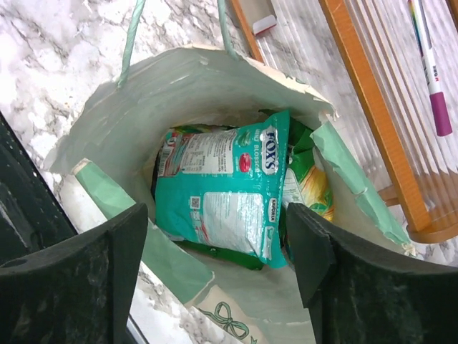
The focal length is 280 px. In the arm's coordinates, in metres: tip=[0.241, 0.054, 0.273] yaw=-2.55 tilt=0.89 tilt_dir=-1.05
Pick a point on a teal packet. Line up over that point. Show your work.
Teal packet: pixel (222, 178)
Going straight down, the gripper lands at: (210, 194)
Gap right in the image ≈ 0.011 m
Gap up in the image ≈ 0.014 m
Image right, in the arm's axes = (cos(yaw), sin(yaw)) = (cos(-2.55), sin(-2.55)) = (-0.830, -0.558)
Image up, in the arm's axes = (-sin(yaw), cos(yaw)) = (0.558, -0.830)
Move = gap right · image right + gap up · image up = 0.011 · (-0.830, -0.558) + 0.014 · (0.558, -0.830) = (-0.001, -0.018) m
Goal = tip + move = (0.241, 0.054) + (-0.001, -0.018) = (0.240, 0.036) m
Length of the move = √((-0.001)² + (-0.018)²) = 0.018 m
Lined up to begin with (within 0.02 m)? 0.018 < 0.02, so yes
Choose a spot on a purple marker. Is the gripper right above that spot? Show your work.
Purple marker: pixel (417, 12)
Going straight down, the gripper lands at: (210, 194)
Gap right in the image ≈ 0.195 m
Gap up in the image ≈ 0.170 m
Image right, in the arm's axes = (cos(yaw), sin(yaw)) = (cos(-2.55), sin(-2.55)) = (-0.830, -0.558)
Image up, in the arm's axes = (-sin(yaw), cos(yaw)) = (0.558, -0.830)
Move = gap right · image right + gap up · image up = 0.195 · (-0.830, -0.558) + 0.170 · (0.558, -0.830) = (-0.067, -0.250) m
Goal = tip + move = (0.241, 0.054) + (-0.067, -0.250) = (0.174, -0.196) m
Length of the move = √((-0.067)² + (-0.250)²) = 0.259 m
Lined up (within 0.02 m)? 0.259 ≥ 0.02, so no
